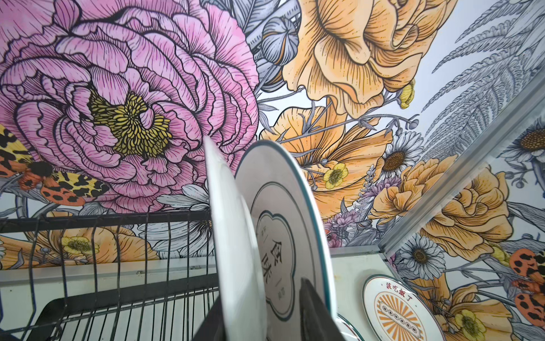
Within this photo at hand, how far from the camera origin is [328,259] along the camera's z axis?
0.085 metres

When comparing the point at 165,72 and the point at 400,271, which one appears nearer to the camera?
the point at 165,72

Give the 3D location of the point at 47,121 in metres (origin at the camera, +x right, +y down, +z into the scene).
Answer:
(-0.289, -0.059, 0.240)

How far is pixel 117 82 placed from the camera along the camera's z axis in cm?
23.9

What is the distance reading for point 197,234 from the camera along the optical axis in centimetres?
41.9

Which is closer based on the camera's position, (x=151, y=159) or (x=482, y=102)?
(x=151, y=159)

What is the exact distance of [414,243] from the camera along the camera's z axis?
602 millimetres

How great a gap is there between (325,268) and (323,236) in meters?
0.013

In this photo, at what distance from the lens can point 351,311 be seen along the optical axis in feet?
1.479

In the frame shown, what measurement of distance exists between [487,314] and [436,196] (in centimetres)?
26.4

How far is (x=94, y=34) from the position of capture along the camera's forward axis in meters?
0.211

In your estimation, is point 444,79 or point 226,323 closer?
point 226,323

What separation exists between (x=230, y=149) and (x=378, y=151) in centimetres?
31.1

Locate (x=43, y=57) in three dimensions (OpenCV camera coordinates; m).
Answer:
(-0.251, -0.116, 0.209)

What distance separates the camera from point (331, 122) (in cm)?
34.8

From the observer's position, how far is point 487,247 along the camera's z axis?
1.489 ft

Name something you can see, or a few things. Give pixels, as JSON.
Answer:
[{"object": "green-rimmed plate", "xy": [280, 206]}, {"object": "plain white plate", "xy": [227, 221]}]

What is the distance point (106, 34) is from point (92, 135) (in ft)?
0.412
